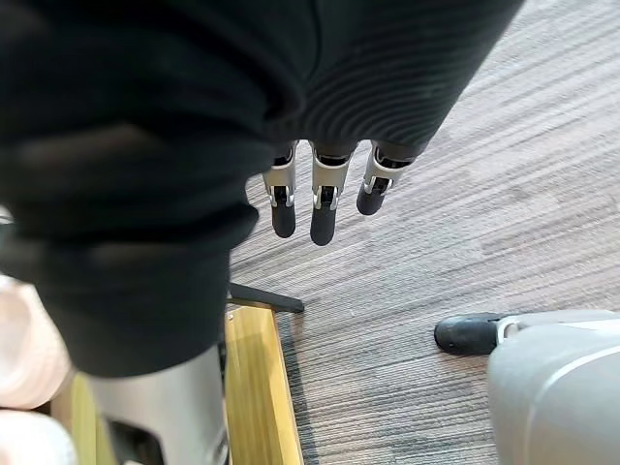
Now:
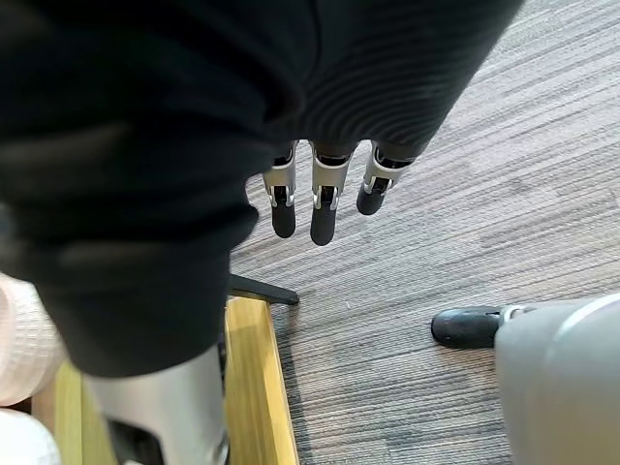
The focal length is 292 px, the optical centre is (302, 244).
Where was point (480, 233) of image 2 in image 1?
[481, 241]
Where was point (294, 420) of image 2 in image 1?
[301, 428]
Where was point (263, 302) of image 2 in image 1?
[269, 311]
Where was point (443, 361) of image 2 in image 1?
[447, 368]
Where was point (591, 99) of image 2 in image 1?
[590, 106]
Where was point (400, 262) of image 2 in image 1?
[403, 269]
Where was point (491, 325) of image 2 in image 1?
[493, 333]
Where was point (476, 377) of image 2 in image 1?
[480, 383]
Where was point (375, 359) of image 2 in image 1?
[380, 366]
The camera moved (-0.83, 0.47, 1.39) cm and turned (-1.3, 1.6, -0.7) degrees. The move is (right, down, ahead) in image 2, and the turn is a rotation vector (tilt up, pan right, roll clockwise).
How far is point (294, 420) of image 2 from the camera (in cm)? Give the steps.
Match in image 1: (301, 428)
Lens distortion: small
Corrected for the turn = (301, 428) rotated by (1.3, -1.6, 0.7) degrees = (291, 419)
Parallax in x = 291 - 294 = -3 px, too small to triangulate
Depth by eye ~ 54.4 cm
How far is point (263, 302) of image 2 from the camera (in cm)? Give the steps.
Match in image 1: (269, 311)
Lens distortion: small
Corrected for the turn = (269, 311) rotated by (1.3, -1.6, 0.7) degrees = (260, 304)
Parallax in x = 260 - 263 = -3 px, too small to triangulate
Depth by eye ~ 51.2 cm
